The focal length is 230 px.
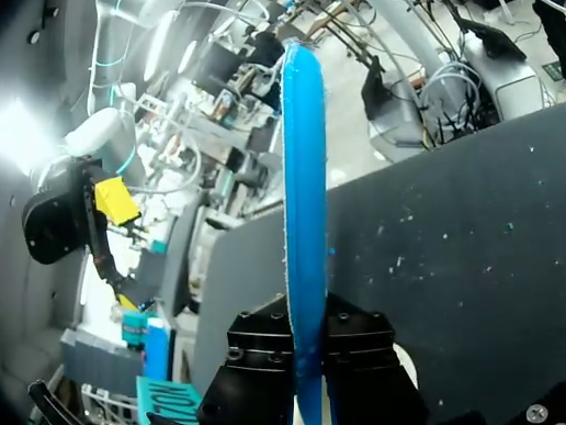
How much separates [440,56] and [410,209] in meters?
0.958

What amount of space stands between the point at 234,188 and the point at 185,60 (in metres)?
3.891

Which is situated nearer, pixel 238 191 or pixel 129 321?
pixel 129 321

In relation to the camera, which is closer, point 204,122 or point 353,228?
point 353,228

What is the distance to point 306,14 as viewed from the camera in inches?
113.42

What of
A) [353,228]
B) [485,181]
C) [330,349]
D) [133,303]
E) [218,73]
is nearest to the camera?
[330,349]

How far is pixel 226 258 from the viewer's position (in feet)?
1.679

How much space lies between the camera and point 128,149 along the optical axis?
1.096 feet

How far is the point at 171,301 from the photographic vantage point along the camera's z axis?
108.6cm

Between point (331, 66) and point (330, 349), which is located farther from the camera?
point (331, 66)

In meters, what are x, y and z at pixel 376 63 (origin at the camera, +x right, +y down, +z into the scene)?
(0.382, -0.642, 0.782)

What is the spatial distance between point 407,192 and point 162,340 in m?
1.411

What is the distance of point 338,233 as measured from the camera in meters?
0.245

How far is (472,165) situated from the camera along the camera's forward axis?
0.138 metres

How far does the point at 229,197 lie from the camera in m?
3.088

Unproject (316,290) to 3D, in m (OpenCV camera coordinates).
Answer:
(0.011, 0.027, 0.076)

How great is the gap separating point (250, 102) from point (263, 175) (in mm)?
1913

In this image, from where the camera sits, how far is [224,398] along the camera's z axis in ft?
0.168

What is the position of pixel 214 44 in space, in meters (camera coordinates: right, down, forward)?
(-0.649, -1.453, 1.580)

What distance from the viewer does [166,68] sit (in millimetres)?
3904

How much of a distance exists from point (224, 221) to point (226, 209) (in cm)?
174.8

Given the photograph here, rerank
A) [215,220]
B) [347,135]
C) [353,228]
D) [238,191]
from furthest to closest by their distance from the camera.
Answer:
1. [238,191]
2. [347,135]
3. [215,220]
4. [353,228]

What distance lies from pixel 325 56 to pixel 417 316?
337.1 cm
